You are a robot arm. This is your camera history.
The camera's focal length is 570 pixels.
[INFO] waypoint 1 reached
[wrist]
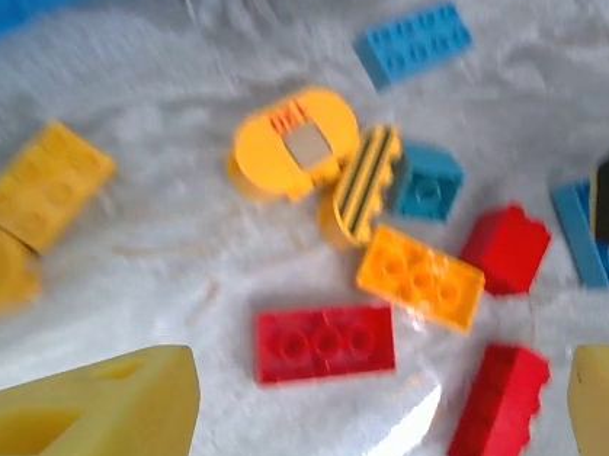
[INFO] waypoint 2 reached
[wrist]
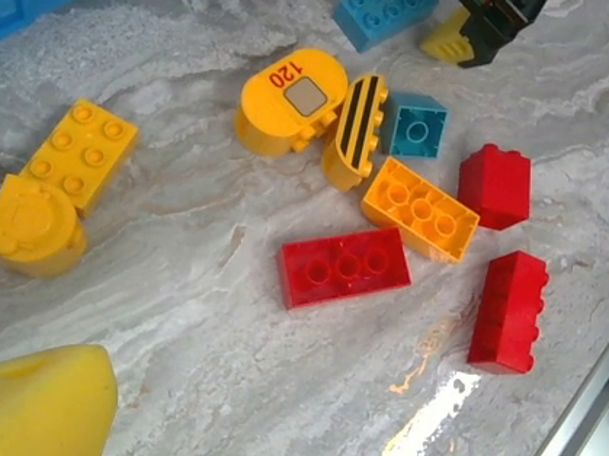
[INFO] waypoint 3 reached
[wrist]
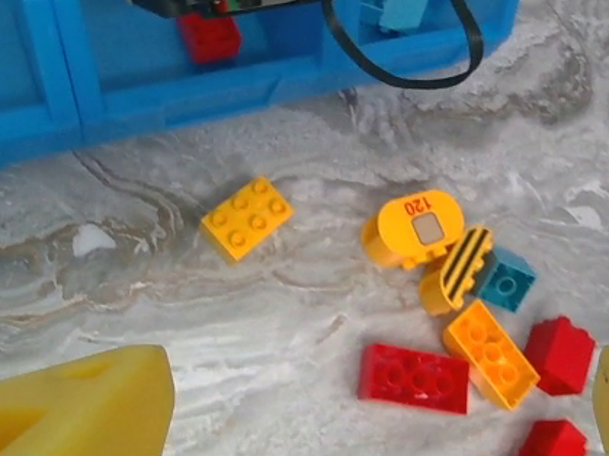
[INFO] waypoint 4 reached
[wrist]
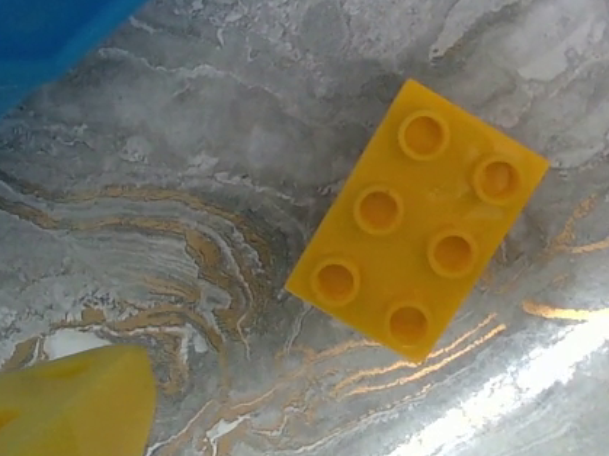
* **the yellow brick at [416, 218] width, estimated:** 3.2 cm
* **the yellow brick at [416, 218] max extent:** 4.7 cm
